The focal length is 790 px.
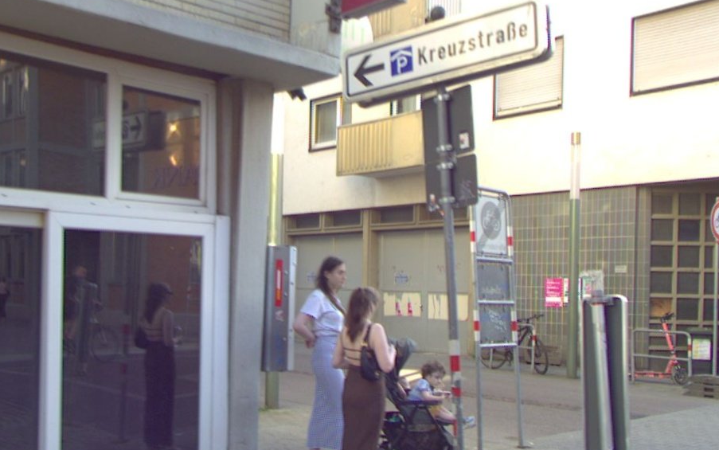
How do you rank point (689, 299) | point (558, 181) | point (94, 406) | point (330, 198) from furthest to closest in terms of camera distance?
1. point (330, 198)
2. point (558, 181)
3. point (689, 299)
4. point (94, 406)

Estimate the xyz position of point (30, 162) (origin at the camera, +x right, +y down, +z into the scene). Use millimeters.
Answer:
(-2188, -404, 5049)

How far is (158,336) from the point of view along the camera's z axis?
19.3 ft

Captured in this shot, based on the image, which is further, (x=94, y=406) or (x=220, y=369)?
(x=94, y=406)

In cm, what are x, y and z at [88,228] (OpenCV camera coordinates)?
(-191, 2, 537)

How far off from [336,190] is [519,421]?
1371 cm

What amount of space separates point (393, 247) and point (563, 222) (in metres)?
5.22

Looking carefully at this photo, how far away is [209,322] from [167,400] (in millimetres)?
1351

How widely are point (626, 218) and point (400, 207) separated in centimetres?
622

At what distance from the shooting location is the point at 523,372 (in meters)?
8.39

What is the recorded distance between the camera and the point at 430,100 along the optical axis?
17.9ft

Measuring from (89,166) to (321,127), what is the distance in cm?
1878

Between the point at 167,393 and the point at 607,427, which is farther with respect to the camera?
the point at 607,427

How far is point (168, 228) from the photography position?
18.9ft

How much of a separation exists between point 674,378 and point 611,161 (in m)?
4.46

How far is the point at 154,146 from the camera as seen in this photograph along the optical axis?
5831 mm

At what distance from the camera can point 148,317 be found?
23.2ft

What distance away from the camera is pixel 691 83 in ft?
52.7

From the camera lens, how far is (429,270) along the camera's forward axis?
68.5 ft

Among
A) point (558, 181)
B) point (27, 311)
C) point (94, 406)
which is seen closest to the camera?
point (27, 311)

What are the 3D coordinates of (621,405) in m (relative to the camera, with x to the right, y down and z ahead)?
(3.48, 2.37, 11.18)

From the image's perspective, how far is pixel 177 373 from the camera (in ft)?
22.9
